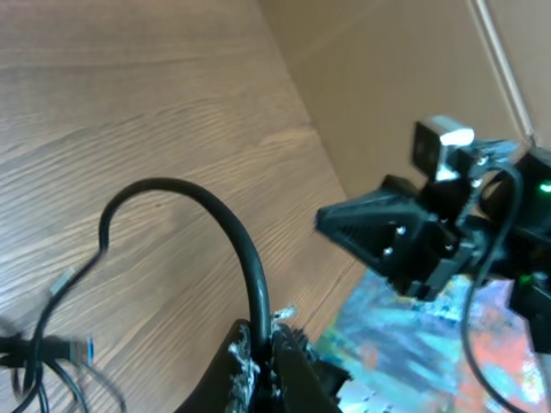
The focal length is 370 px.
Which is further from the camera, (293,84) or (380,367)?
(380,367)

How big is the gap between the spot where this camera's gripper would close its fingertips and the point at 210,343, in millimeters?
547

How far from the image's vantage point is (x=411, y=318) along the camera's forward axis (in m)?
1.109

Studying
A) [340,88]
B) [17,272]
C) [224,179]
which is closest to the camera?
[17,272]

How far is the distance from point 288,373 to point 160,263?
0.539 metres

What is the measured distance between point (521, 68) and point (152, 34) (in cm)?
71.6

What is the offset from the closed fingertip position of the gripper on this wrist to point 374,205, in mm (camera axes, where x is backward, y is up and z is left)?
(-201, 34, -81)

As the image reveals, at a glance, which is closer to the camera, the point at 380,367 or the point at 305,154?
the point at 305,154

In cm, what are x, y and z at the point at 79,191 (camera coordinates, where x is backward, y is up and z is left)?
(-50.8, 2.1, 27.1)

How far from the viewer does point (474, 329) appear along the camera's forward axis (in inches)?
39.22

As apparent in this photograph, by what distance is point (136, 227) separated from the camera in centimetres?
55.5

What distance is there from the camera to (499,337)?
96.8 centimetres

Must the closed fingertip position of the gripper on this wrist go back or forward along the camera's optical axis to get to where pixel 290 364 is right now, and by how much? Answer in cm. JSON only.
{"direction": "back", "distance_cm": 2.6}

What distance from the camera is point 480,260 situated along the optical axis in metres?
0.318

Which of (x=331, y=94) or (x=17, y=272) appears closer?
(x=17, y=272)

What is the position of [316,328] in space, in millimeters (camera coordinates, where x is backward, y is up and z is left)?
(-804, -263, -87)

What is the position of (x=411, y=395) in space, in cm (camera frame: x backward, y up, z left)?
(-120.6, -61.0, -43.9)

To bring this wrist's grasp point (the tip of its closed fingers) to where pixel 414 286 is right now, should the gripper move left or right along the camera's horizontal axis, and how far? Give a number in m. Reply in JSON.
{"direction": "right", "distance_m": 0.113}

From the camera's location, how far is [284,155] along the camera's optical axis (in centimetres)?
88.1

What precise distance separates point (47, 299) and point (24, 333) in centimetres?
4.3

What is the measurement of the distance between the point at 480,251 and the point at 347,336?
1051mm

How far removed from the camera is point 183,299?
584 millimetres

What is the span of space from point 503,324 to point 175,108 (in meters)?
0.938

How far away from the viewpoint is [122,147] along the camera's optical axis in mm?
574

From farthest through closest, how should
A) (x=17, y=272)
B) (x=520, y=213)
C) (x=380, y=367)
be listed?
(x=380, y=367) → (x=17, y=272) → (x=520, y=213)

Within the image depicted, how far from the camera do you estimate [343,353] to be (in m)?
1.315

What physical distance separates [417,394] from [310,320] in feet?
2.127
